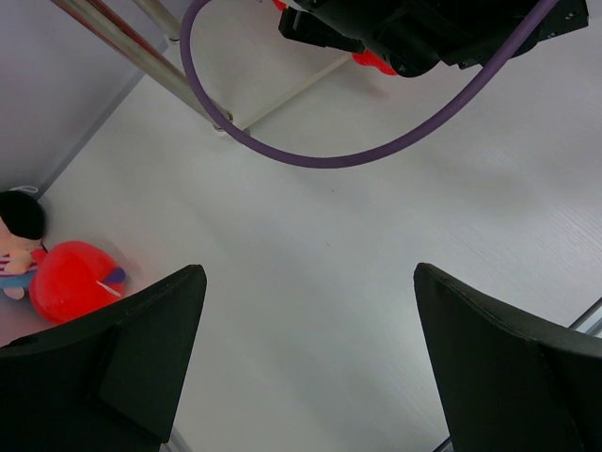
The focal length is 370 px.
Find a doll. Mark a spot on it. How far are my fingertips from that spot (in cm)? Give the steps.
Where the fingertips would meet: at (308, 274), depth: about 14.9 cm
Doll: at (22, 214), depth: about 58.1 cm
Ahead = object depth - fingertip depth = 58.1 - 14.9 = 43.2 cm
Right of the fingertips: about -45.5 cm
Down from the fingertips: about -3.9 cm
Straight-line distance = sqrt(ahead^2 + right^2 + down^2) = sqrt(43.2^2 + (-45.5)^2 + (-3.9)^2) = 62.9 cm
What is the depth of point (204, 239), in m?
0.557
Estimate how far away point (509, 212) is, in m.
0.456
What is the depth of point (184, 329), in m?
0.126
